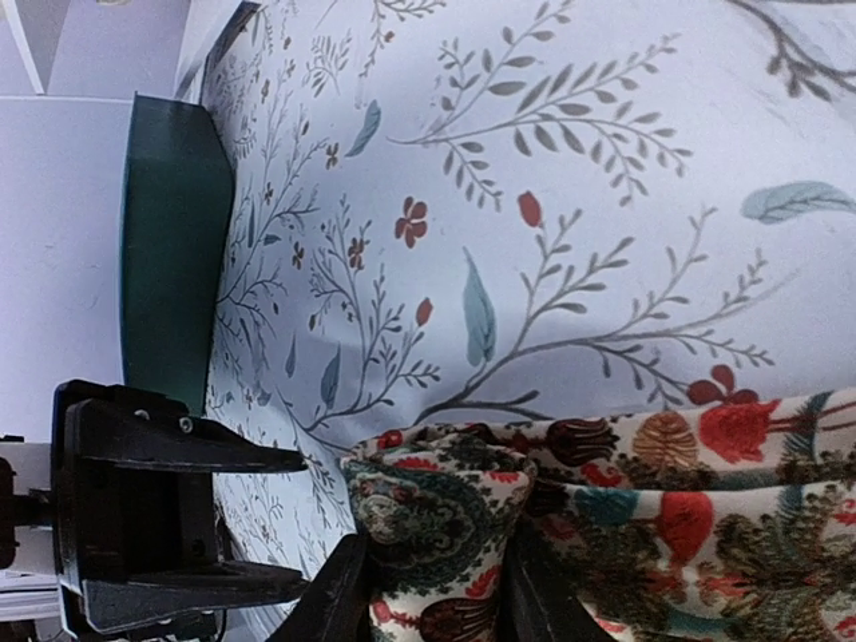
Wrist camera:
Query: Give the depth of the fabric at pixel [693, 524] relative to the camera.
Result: 2.6in
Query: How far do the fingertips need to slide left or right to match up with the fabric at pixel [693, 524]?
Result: right by 1.8in
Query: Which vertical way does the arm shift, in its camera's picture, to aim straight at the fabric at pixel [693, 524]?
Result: up
